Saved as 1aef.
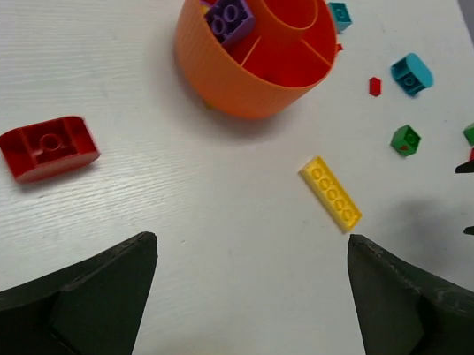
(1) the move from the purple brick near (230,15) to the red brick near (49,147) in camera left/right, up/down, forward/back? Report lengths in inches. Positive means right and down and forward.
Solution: (-5.2, +4.6, -1.4)
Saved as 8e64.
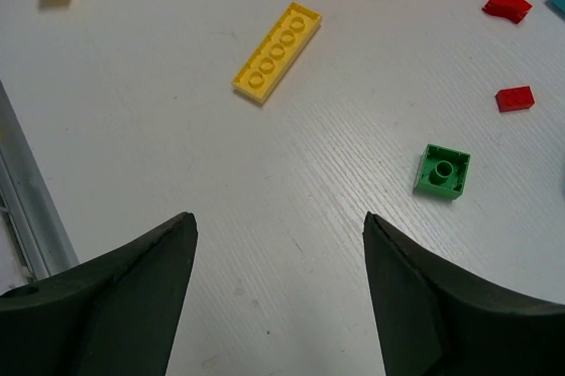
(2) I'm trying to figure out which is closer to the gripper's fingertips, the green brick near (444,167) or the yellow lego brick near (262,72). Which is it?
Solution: green brick
